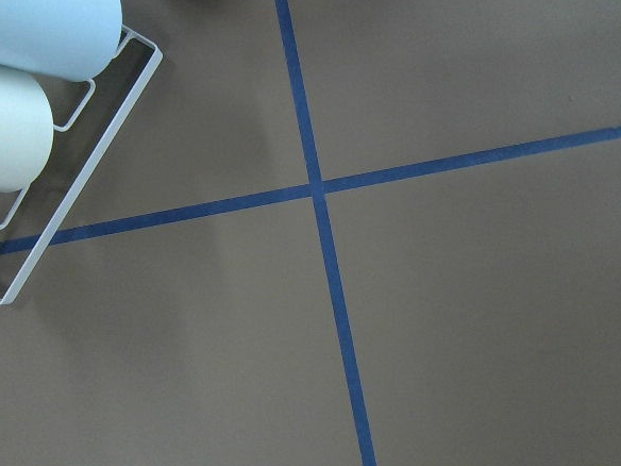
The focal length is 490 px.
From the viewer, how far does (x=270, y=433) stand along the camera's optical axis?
36.9cm

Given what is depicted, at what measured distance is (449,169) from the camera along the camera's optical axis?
15.05 inches

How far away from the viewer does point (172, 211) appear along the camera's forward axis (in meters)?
0.379

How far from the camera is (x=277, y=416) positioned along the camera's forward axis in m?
0.369

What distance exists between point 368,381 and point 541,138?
0.750 feet

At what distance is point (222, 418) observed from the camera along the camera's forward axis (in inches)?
14.53

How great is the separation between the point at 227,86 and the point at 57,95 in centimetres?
13.1

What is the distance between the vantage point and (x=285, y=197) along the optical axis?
38.0 centimetres

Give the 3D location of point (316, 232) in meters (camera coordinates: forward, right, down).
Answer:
(0.379, 0.004, 0.000)

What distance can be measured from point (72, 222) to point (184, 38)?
16.7 cm

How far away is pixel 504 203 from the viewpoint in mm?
381

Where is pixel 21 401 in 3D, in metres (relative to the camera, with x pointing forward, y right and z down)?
(0.369, -0.218, 0.127)

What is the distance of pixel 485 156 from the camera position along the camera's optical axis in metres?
0.383

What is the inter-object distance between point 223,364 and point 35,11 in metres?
0.256

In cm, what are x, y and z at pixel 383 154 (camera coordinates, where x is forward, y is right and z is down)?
(38.2, 5.6, -6.0)

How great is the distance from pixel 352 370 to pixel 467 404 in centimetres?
9.0

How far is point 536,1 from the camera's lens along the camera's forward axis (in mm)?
391

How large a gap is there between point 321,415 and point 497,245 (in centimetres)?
18.5
